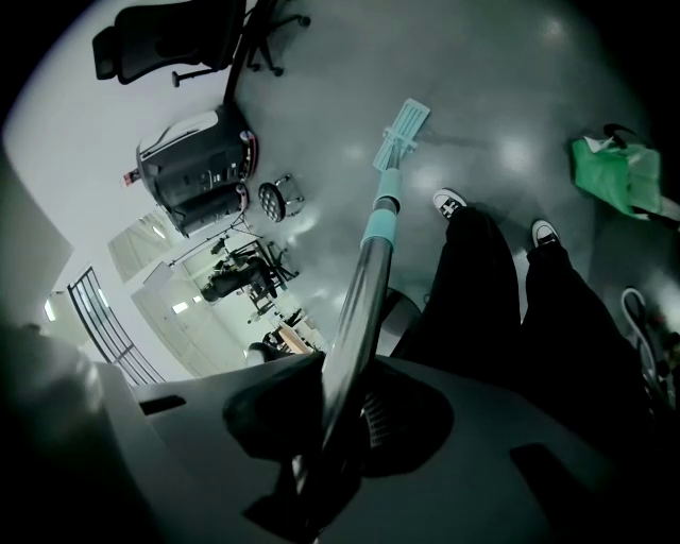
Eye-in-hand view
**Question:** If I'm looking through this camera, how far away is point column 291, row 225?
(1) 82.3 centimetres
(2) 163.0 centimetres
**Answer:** 2

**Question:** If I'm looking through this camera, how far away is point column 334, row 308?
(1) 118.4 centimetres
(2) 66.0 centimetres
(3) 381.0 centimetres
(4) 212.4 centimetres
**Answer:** 4

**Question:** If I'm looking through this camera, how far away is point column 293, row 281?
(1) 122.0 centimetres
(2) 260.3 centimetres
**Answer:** 2

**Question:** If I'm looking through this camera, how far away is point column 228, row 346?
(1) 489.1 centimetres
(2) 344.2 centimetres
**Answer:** 1

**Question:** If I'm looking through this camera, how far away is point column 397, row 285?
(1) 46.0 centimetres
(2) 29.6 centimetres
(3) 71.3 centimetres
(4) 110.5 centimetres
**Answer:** 4

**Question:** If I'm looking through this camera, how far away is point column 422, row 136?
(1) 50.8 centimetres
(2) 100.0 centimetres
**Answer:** 1

